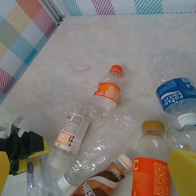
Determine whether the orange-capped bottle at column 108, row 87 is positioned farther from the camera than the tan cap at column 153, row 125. Yep.
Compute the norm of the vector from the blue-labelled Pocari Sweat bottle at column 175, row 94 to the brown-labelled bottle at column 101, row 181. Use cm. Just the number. 20.4
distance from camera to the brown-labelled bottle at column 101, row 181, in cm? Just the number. 28.7
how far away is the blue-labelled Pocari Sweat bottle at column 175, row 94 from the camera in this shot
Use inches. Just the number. 11.6
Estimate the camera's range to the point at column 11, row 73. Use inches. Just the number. 27.9
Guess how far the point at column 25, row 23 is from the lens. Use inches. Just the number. 27.3
